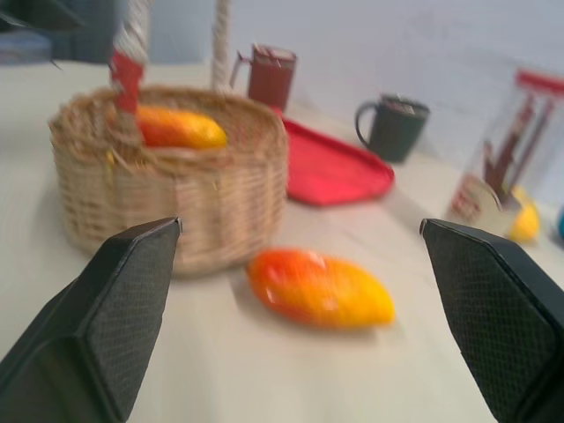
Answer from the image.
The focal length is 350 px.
The scene depth at point (229, 122) is 38.5 cm.
The scene depth at point (234, 240) is 26.3 cm.
The scene depth at point (441, 281) is 9.0 cm.
The scene depth at point (489, 324) is 6.9 cm.
The scene depth at point (88, 219) is 24.7 cm.
The scene depth at point (528, 161) is 34.1 cm.
The distance between the lens and point (480, 368) is 7.2 cm.
Going straight from point (88, 219) to point (528, 161) covers 39.9 cm.
